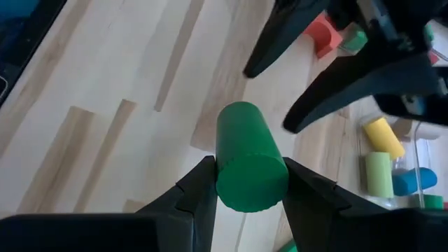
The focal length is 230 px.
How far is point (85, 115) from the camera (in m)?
0.238
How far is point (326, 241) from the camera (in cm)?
6.4
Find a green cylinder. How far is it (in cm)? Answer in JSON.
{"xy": [253, 176], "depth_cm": 8.8}
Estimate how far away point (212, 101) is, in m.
0.284
